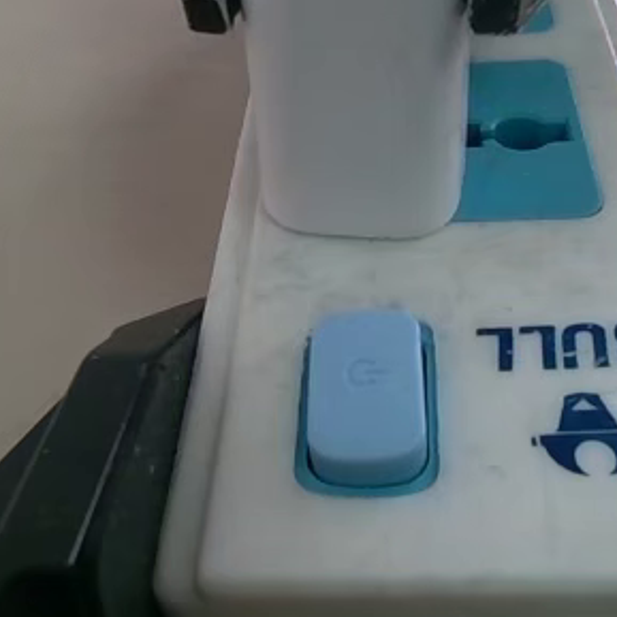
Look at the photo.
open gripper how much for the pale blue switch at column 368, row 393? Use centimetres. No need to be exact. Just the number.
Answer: 1
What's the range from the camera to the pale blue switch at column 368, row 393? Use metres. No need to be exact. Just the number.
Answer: 0.08
